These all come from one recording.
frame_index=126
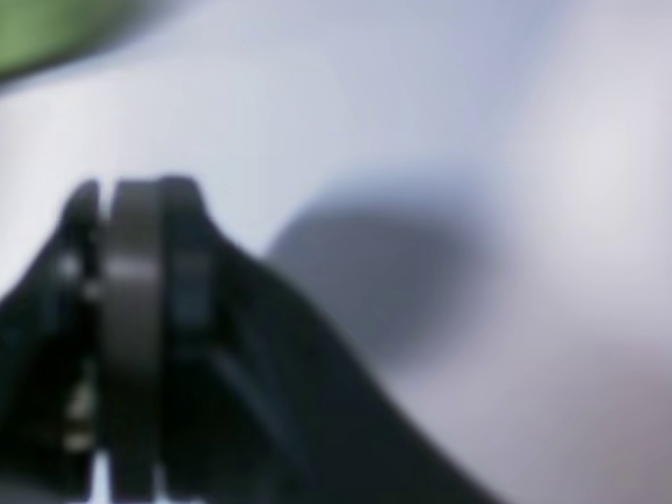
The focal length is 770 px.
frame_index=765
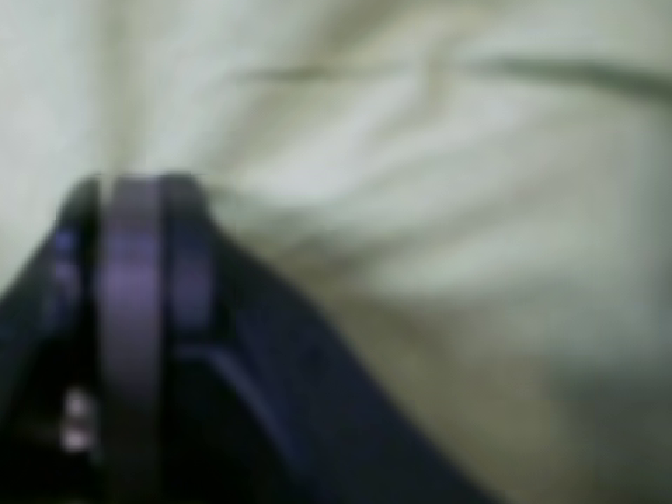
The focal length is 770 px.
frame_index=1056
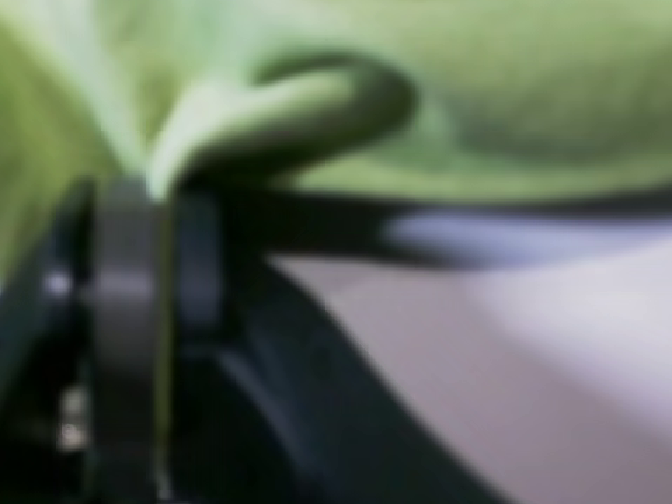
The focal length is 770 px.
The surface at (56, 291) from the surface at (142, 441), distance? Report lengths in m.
0.021 m
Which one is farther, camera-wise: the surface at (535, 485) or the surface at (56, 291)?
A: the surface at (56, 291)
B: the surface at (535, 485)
B
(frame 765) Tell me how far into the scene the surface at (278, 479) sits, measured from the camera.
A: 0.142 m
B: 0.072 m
B
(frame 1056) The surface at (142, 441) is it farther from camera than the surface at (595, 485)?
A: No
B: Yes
A
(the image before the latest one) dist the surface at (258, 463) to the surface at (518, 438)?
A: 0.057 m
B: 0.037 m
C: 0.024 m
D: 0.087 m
A
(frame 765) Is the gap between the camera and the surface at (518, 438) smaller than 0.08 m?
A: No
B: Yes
A
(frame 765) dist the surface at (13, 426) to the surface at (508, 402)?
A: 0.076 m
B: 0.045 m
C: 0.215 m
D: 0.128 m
A
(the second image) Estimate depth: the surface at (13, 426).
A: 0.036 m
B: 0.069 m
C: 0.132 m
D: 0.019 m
B
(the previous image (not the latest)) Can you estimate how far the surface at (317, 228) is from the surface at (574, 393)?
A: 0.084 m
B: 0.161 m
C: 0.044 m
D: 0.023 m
C
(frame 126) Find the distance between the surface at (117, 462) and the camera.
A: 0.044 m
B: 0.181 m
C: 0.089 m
C
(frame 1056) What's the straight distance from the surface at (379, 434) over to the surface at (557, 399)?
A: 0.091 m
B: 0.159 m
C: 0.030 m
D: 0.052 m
D
